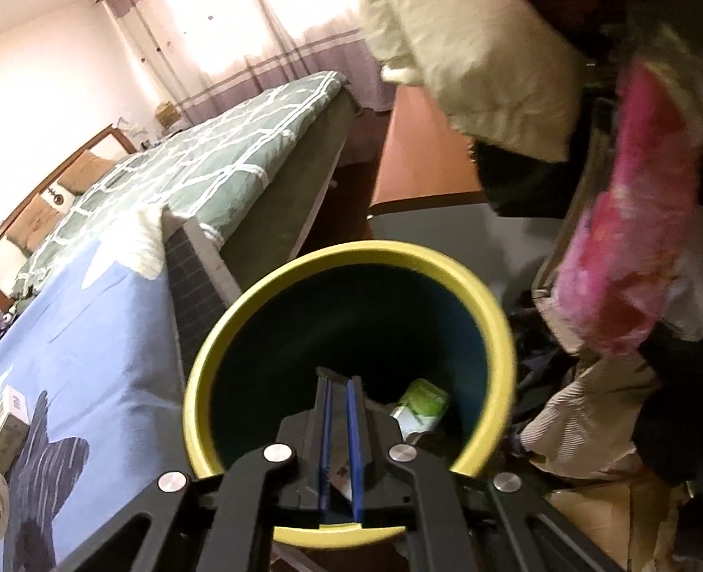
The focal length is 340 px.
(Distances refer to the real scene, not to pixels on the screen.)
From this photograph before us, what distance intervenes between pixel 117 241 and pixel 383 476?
0.437 meters

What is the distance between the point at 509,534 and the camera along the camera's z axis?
0.048 meters

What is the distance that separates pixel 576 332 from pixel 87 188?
296.9cm

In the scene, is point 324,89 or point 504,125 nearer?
point 504,125

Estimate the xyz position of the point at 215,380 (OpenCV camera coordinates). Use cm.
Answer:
(-11.0, 7.6, 24.8)

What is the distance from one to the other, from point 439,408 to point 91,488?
0.320 metres

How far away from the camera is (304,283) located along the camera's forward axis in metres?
0.300

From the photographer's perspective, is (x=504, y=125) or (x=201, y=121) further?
(x=201, y=121)

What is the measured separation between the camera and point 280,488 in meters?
0.066

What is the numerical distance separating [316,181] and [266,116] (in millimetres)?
415

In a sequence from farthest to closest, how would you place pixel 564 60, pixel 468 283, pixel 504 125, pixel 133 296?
pixel 133 296 → pixel 468 283 → pixel 504 125 → pixel 564 60

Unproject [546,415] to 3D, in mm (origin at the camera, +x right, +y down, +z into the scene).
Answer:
(239, 152, 334)

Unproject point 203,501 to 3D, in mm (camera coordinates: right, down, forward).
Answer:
(-35, 51, 62)

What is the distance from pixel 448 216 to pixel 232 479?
0.535m

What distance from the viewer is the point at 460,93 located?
163 mm

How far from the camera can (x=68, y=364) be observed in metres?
0.236

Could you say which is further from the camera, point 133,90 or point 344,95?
point 133,90

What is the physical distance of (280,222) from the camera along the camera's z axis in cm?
108.4

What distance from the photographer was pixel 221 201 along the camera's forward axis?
0.831 m

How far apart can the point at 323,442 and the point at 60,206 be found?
9.521ft

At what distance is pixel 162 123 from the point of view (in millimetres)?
2897

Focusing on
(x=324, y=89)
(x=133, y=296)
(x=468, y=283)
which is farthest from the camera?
(x=324, y=89)

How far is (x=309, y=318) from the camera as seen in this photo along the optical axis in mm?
316
